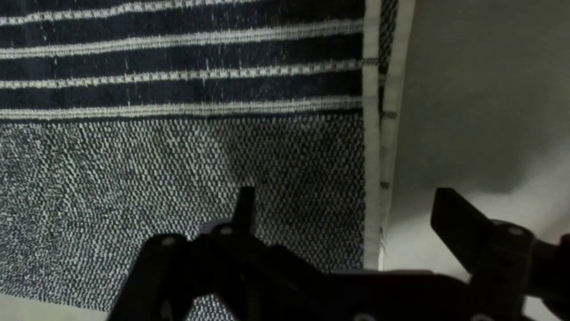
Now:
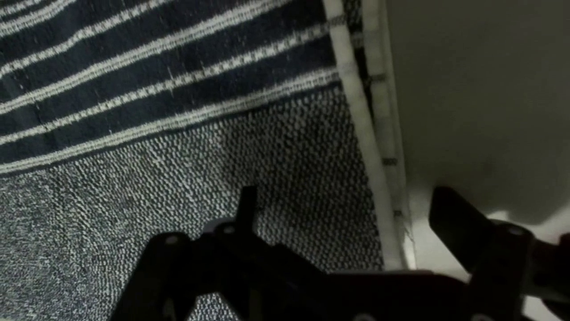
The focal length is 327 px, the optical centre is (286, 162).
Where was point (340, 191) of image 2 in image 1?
[338, 200]
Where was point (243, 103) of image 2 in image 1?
[270, 107]
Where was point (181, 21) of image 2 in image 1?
[232, 23]
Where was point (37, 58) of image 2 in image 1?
[72, 16]
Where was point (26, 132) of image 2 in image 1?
[30, 83]
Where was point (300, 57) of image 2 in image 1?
[331, 82]
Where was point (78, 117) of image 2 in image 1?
[97, 81]
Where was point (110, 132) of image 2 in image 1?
[128, 103]
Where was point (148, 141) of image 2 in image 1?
[166, 120]
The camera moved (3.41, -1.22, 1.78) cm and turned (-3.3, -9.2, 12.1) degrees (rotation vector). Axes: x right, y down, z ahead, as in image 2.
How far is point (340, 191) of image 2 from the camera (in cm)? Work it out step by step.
Match in image 1: (338, 200)
Lens distortion: small
Corrected for the turn = (338, 200) rotated by (3.3, 9.2, -12.1) degrees = (398, 164)
Disparity in x = 398 − 340 = 58 px
Pixels from centre = 398 − 286 = 112 px
Depth = (focal length × move right − pixels from centre × move ahead) ÷ disparity = (327 × 3.41 − 112 × 1.78) ÷ 58 = (1115.07 − 199.36) ÷ 58 = 915.71 ÷ 58 = 15.8 cm
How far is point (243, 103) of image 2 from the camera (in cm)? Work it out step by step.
Match in image 1: (270, 107)
Lens distortion: small
Corrected for the turn = (270, 107) rotated by (3.3, 9.2, -12.1) degrees = (309, 86)
Disparity in x = 309 − 243 = 66 px
Pixels from centre = 309 − 286 = 23 px
Depth = (focal length × move right − pixels from centre × move ahead) ÷ disparity = (327 × 3.41 − 23 × 1.78) ÷ 66 = (1115.07 − 40.94) ÷ 66 = 1074.13 ÷ 66 = 16.3 cm
